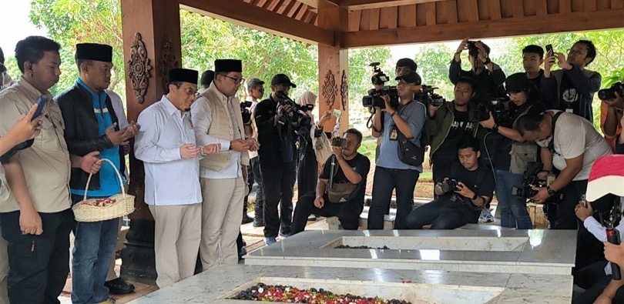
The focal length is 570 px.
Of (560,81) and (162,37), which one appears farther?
(560,81)

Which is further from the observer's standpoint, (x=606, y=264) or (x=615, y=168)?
(x=606, y=264)

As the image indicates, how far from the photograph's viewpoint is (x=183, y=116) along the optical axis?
340 cm

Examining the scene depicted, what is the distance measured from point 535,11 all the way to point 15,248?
5486 millimetres

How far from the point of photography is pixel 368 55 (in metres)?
12.4

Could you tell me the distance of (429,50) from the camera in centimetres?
1189

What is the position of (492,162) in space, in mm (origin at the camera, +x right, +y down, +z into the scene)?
(1295, 72, 4066)

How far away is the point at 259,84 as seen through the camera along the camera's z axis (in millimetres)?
5281

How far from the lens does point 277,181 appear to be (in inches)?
187

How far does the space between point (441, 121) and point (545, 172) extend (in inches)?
31.5

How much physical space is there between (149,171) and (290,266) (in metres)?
1.04

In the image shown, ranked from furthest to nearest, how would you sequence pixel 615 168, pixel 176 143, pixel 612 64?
pixel 612 64, pixel 176 143, pixel 615 168

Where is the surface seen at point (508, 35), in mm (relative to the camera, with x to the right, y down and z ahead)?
(2142, -1279, 6195)

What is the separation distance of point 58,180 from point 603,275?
269 centimetres

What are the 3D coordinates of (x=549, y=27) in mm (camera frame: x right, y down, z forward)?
(2509, -1318, 5988)

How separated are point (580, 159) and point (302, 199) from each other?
2037 millimetres

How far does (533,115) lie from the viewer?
12.2 ft

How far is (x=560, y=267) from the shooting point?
2582 mm

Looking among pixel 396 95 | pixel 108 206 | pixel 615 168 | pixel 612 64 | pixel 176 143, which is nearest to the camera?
pixel 615 168

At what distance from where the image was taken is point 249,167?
19.0 ft

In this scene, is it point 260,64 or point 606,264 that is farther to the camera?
point 260,64

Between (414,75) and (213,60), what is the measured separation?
5596 mm

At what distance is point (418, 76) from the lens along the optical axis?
4.10 metres
